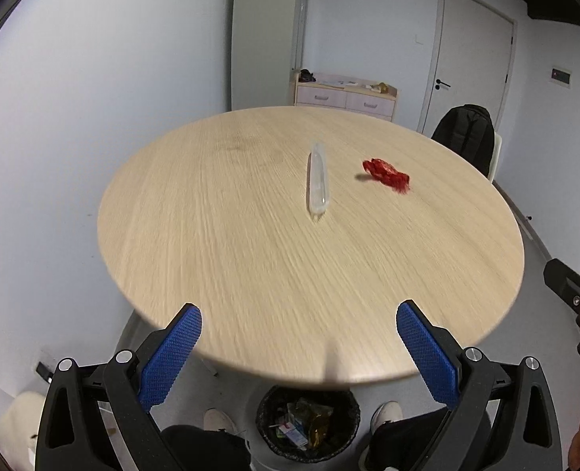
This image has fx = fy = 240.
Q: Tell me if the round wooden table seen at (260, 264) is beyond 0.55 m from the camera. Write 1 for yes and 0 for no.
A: 0
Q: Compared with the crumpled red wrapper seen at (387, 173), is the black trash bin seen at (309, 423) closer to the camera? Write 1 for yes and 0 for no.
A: 0
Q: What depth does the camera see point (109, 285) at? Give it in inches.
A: Approx. 28 in
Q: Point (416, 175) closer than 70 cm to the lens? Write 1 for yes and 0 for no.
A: 1
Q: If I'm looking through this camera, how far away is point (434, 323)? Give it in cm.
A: Approx. 18 cm
